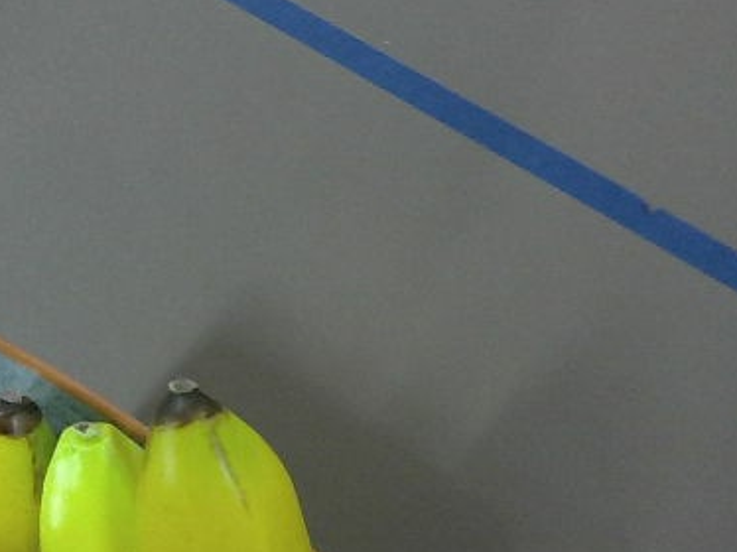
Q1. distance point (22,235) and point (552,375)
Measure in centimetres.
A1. about 18.7 cm

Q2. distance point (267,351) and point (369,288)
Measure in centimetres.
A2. about 4.0 cm

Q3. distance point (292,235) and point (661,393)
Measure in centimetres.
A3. about 12.2 cm

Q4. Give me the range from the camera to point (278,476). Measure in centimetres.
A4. about 21.1 cm

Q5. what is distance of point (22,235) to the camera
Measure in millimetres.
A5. about 317 mm

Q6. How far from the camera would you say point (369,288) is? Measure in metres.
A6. about 0.295 m

